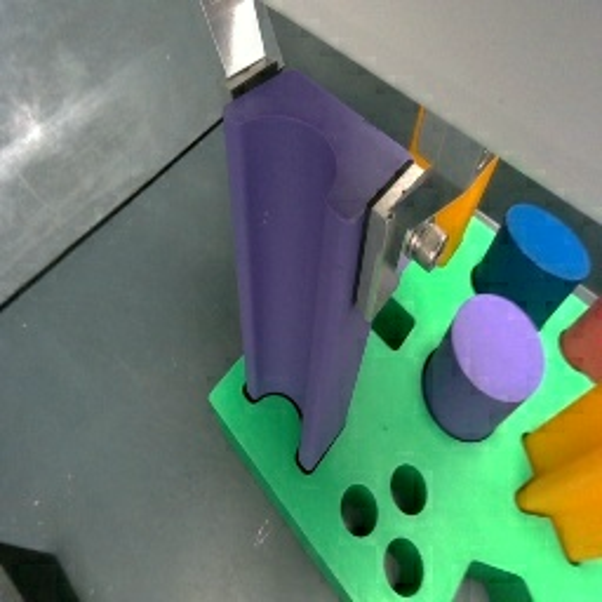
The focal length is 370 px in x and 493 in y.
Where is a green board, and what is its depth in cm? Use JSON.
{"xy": [450, 516], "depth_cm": 21.2}
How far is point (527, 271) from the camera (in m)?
0.231
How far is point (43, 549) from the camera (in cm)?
24.8
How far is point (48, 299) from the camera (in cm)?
32.8
